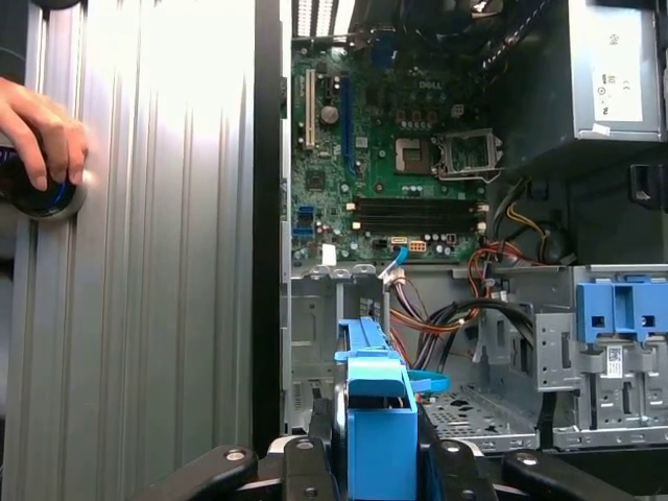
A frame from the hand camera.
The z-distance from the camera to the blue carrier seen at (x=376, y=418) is 123mm.
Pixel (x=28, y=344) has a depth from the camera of 432mm.
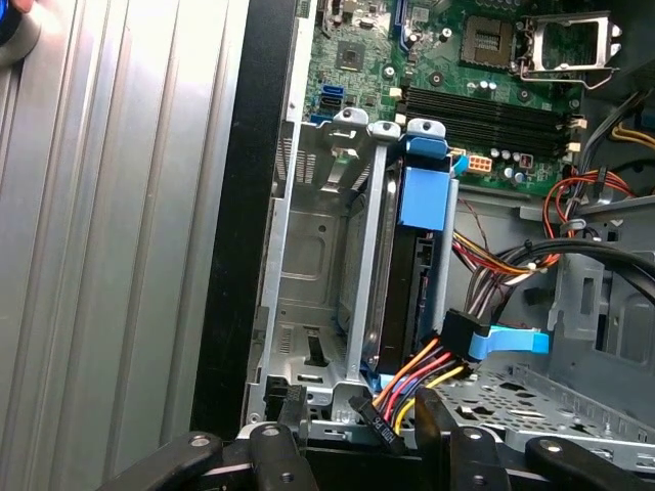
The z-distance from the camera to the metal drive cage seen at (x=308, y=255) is 331mm.
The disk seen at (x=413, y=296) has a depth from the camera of 183mm.
